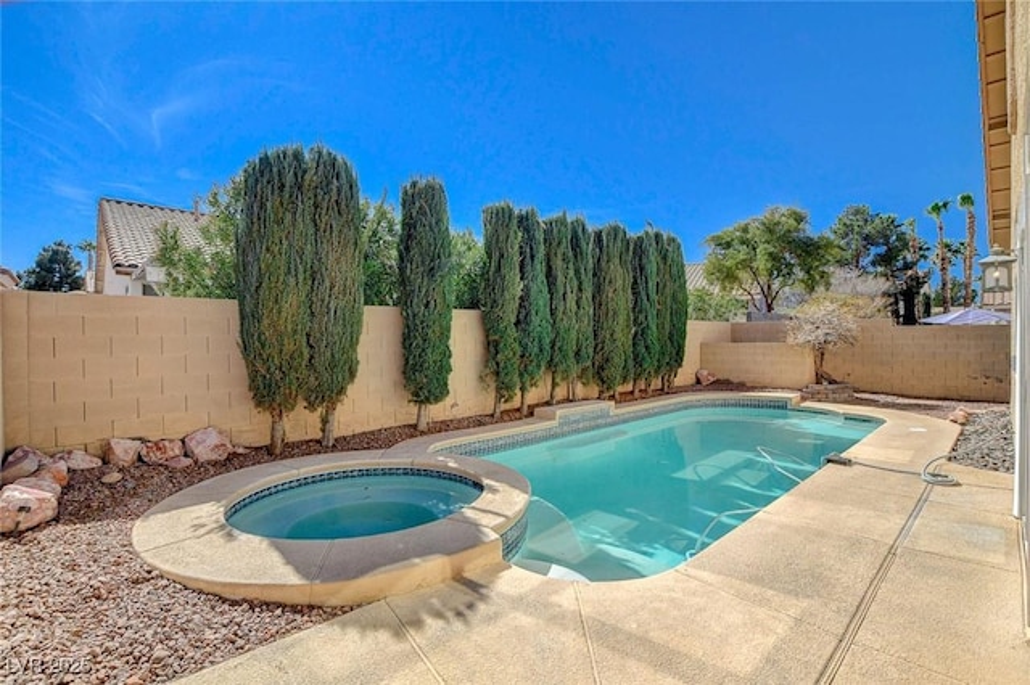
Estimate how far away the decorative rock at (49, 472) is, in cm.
505.1
